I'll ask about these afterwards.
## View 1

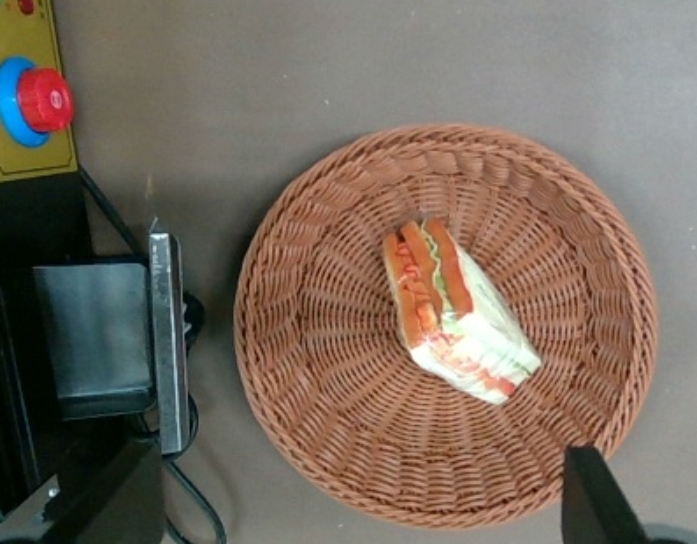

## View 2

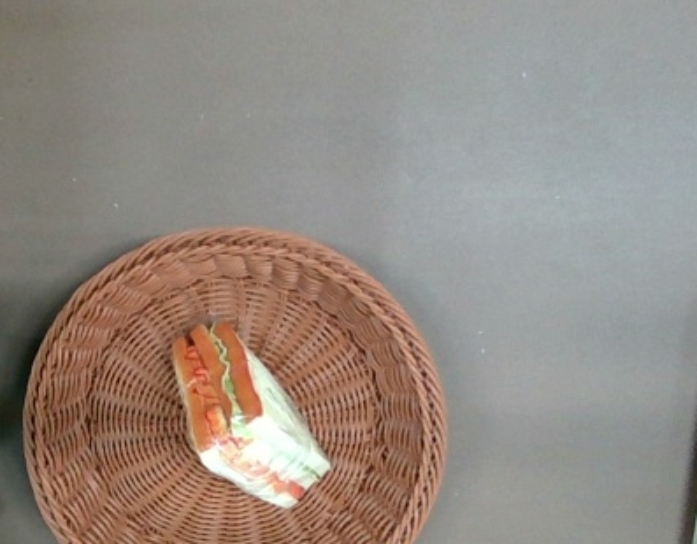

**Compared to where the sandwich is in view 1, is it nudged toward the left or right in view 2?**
Left.

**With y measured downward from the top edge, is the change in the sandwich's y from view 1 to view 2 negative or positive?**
Positive.

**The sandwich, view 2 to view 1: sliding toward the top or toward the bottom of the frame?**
Toward the top.

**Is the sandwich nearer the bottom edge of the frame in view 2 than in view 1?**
Yes.

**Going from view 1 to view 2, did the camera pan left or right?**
Right.

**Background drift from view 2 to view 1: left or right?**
Right.

